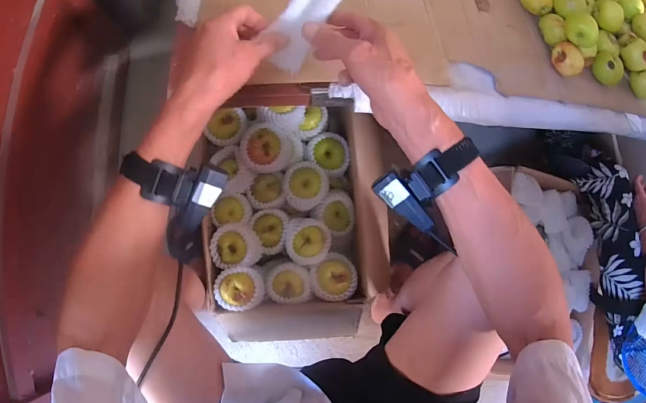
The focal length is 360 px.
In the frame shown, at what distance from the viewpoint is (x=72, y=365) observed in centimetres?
22.4

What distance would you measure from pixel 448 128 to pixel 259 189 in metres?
0.41

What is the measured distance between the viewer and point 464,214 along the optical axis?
0.30 meters

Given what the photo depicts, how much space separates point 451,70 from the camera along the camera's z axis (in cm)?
46.7

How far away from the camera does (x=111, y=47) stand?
839 millimetres

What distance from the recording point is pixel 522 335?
0.28 m

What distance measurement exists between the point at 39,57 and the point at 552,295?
0.85 m

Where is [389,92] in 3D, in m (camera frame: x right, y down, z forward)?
(0.057, -0.094, 0.298)

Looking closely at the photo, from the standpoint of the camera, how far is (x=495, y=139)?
2.729 feet

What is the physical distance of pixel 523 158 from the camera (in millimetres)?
810

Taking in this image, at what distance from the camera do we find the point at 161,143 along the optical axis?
0.28 m

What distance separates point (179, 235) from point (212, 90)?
567 mm

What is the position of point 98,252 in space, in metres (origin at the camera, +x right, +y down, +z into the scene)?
(-0.180, 0.038, 0.249)

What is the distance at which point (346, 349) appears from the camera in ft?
2.65

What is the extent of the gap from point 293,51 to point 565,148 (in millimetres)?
634

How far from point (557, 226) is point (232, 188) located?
649 millimetres

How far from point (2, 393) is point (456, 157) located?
72.2 centimetres

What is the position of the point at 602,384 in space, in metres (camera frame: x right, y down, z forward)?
(0.687, 0.413, 0.592)
